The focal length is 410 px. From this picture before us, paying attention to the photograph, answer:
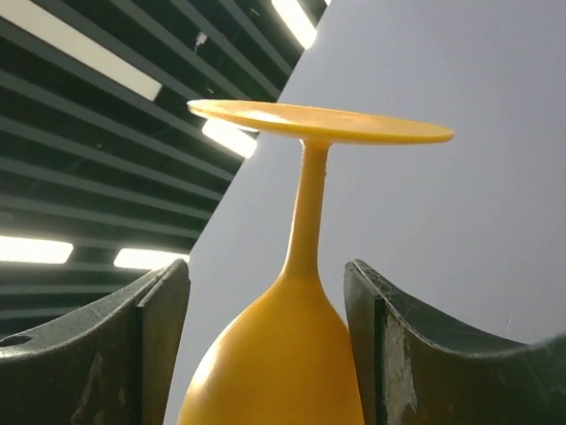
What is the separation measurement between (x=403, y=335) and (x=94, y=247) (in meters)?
2.539

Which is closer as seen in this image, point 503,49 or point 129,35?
point 503,49

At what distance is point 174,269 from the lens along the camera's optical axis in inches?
5.14

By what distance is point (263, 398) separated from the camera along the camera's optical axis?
10.9cm

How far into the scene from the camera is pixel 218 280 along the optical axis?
2.089 feet

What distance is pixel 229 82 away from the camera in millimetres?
2273

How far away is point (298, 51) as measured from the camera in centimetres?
254.1

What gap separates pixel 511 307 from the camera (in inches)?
16.98

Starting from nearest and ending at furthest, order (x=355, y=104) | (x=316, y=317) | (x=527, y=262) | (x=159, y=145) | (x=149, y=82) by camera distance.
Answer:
(x=316, y=317) < (x=527, y=262) < (x=355, y=104) < (x=149, y=82) < (x=159, y=145)

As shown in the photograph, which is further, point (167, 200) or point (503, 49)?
point (167, 200)

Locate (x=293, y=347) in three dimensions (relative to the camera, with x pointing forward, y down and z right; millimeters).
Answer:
(115, 39, 3)

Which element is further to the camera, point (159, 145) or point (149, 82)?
point (159, 145)

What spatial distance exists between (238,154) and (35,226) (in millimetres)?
1271

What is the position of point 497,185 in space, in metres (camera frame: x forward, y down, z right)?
(0.452, -0.030, 0.239)

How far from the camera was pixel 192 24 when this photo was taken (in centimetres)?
190.8

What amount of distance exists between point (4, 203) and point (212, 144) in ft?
3.749

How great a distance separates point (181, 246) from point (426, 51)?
267.6cm

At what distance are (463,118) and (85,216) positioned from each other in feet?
6.873

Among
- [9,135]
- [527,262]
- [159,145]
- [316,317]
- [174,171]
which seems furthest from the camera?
[174,171]

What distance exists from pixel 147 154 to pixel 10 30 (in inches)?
35.47

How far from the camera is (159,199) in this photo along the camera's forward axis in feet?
8.299

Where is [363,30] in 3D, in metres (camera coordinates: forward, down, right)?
(0.554, -0.247, 0.110)

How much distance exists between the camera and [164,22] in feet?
5.898
